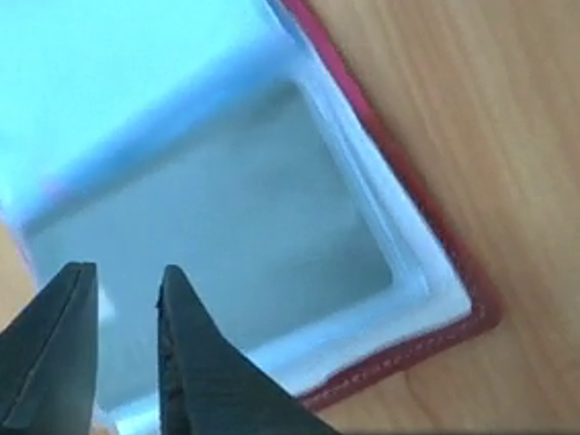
Operator: Estimate depth: point x=113, y=68. In centimeters, please.
Robot: Roughly 21.7 cm from the viewpoint.
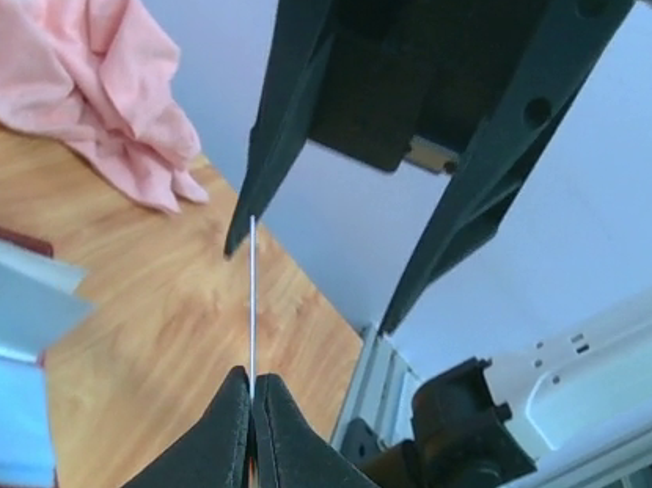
Operator: Estimate depth: point x=134, y=33. In centimeters, please.
Robot: Roughly 54.4 cm from the viewpoint.
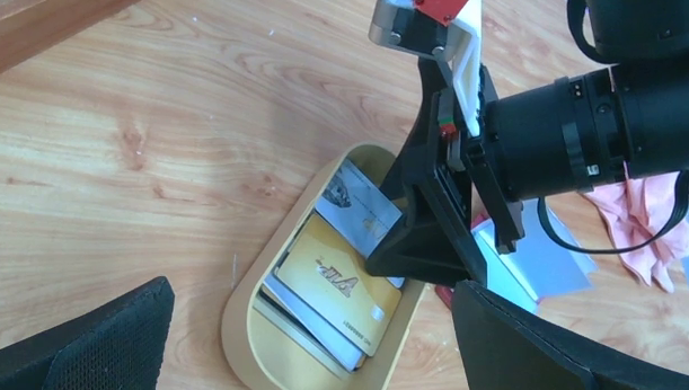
Operator: Estimate depth: point x=139, y=225. In centimeters, please.
Robot: Roughly 27.2 cm from the viewpoint.
